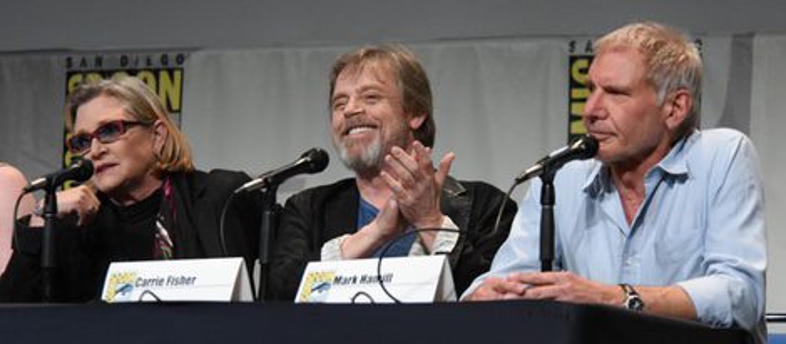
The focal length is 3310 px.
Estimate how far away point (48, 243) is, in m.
7.727
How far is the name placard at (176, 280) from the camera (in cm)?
674.6
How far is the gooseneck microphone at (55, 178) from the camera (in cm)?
784.8
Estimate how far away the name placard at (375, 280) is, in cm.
637.1
